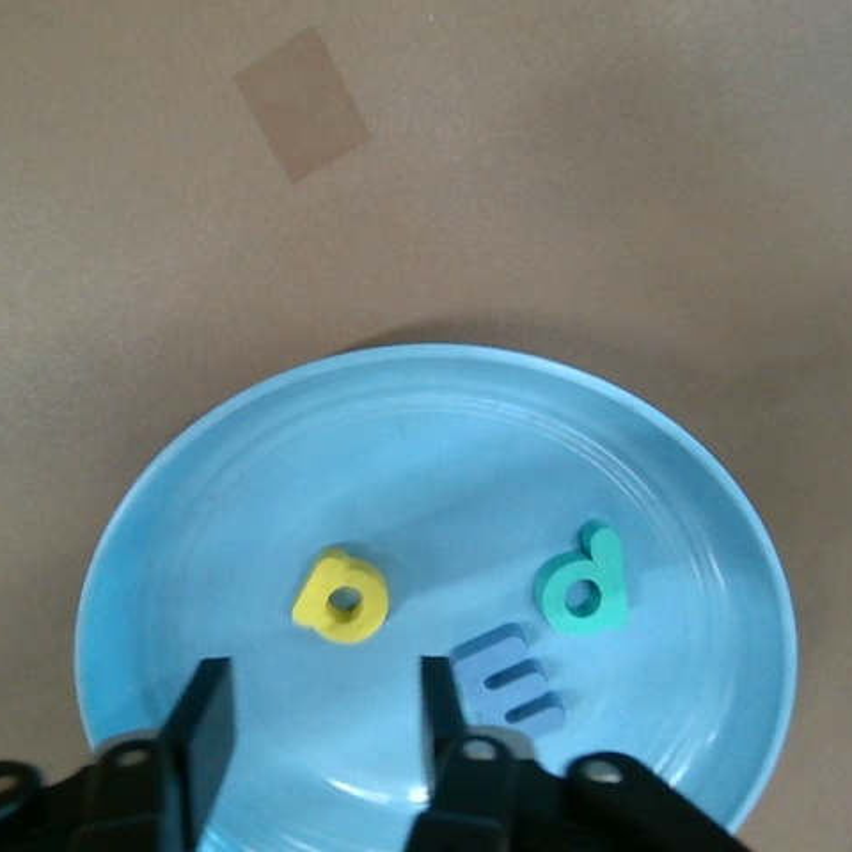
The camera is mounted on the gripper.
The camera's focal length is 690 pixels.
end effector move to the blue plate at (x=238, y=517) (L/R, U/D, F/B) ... 2.7 cm left, 3.5 cm up and 3.5 cm forward
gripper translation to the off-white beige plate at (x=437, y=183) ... not in this picture
